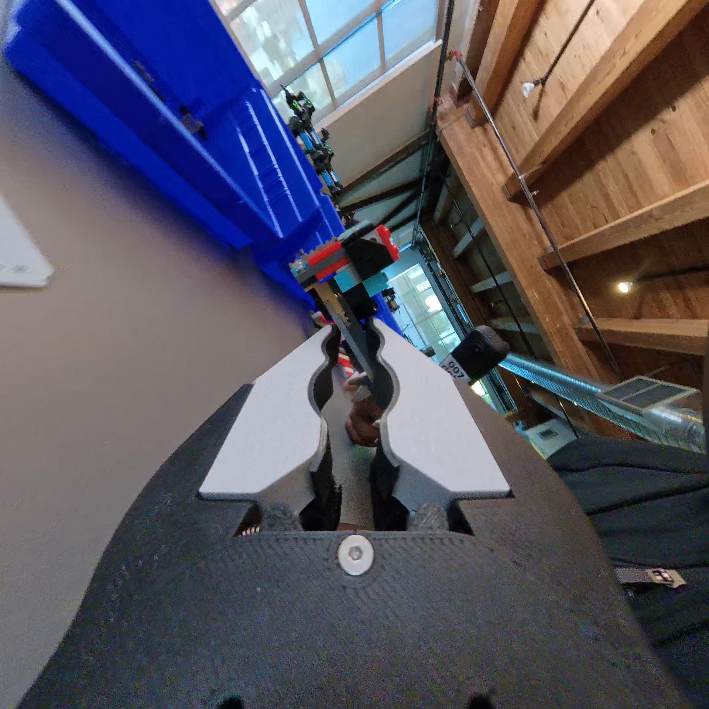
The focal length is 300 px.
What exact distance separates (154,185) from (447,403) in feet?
0.967

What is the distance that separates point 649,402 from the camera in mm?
2772

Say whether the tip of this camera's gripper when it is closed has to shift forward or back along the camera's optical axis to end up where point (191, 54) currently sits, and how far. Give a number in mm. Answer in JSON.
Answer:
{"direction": "forward", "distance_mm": 221}

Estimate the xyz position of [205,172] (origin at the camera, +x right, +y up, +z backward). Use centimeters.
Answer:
(-11.9, 14.6, -23.7)

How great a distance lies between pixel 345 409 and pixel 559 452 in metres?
0.303

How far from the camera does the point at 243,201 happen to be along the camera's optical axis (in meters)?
0.268

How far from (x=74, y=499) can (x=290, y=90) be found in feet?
14.008

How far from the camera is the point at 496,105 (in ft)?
13.648

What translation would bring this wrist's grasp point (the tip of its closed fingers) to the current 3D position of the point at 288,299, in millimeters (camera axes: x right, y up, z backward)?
(-92, 61, -264)

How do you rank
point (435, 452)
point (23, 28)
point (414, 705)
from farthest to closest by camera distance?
point (23, 28), point (435, 452), point (414, 705)

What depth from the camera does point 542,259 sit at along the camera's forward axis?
453.0 cm

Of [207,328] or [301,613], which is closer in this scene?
[301,613]

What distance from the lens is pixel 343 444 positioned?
13.56 inches

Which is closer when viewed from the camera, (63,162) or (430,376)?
(430,376)

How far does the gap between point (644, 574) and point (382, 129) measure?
17.998 ft

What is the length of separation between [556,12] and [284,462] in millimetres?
4589

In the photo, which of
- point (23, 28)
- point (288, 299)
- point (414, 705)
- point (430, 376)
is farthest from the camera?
point (288, 299)

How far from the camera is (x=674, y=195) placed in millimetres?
2458

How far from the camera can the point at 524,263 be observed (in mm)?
4658

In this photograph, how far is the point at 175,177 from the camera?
237 millimetres

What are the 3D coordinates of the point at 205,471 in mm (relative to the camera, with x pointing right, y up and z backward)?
(-34, -27, -68)

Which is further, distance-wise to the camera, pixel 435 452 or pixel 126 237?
pixel 126 237

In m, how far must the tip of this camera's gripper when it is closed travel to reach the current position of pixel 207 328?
0.127

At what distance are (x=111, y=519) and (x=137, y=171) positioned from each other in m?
0.253

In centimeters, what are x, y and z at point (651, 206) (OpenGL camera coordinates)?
(256.1, 127.4, -256.2)

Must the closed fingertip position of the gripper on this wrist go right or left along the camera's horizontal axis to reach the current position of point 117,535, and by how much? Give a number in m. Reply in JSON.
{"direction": "left", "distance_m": 0.046}

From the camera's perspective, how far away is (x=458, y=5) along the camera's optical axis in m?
3.147
